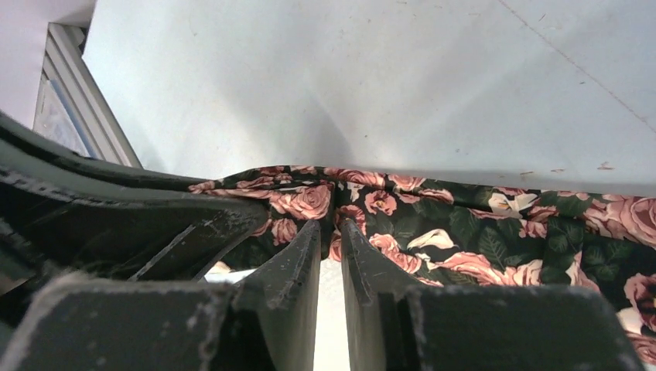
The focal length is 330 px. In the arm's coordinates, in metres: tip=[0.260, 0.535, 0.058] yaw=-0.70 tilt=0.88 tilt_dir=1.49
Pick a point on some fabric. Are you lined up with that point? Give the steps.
Fabric: pixel (466, 233)
Spot straight below the gripper: (366, 208)
Error right in the picture ~ 0.051 m
Error up in the picture ~ -0.004 m
Picture right, in the arm's axes = (cos(yaw), sin(yaw)) = (cos(-0.70), sin(-0.70)) = (0.765, -0.644)
Picture up, in the arm's axes = (-sin(yaw), cos(yaw)) = (0.644, 0.765)
Move = error right * picture right + error up * picture up = 0.051 * (0.765, -0.644) + (-0.004) * (0.644, 0.765) = (0.036, -0.036) m
Target = tip + move = (0.260, 0.535) + (0.036, -0.036) = (0.296, 0.499) m
Distance to move = sqrt(0.036**2 + (-0.036)**2) = 0.051 m
Lined up (within 0.02 m)? 0.051 >= 0.02, so no
